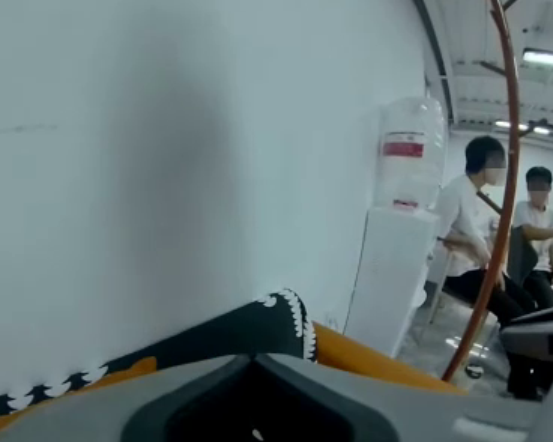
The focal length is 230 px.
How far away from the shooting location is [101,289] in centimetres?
27.2

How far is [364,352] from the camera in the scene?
518mm

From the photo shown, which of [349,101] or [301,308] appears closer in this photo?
[301,308]

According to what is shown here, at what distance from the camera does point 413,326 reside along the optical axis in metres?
1.45

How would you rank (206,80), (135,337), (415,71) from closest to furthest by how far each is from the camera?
(135,337) → (206,80) → (415,71)

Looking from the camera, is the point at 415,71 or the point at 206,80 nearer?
the point at 206,80

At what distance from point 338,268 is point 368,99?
27.20 inches

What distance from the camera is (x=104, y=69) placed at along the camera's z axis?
0.24 meters

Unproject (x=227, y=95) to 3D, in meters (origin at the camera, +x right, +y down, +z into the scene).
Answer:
(-0.086, -0.236, 0.395)

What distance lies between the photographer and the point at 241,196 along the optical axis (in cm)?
45.8

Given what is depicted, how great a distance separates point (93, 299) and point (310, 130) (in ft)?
2.00

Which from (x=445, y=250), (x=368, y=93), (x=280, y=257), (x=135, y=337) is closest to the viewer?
(x=135, y=337)

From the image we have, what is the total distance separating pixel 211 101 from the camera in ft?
1.22

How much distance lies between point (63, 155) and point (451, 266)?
158.8 centimetres

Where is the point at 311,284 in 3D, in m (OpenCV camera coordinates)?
(0.121, 0.212, 0.738)

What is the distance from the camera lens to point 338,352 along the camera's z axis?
21.08 inches

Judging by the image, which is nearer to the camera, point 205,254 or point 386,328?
point 205,254

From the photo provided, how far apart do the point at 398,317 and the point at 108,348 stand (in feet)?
3.54

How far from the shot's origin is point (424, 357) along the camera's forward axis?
115.0 cm

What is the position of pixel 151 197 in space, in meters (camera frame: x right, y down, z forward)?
(-0.192, -0.039, 0.320)

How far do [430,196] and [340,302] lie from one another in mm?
608

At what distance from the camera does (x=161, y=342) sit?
0.35 metres

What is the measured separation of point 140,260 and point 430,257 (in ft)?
3.64
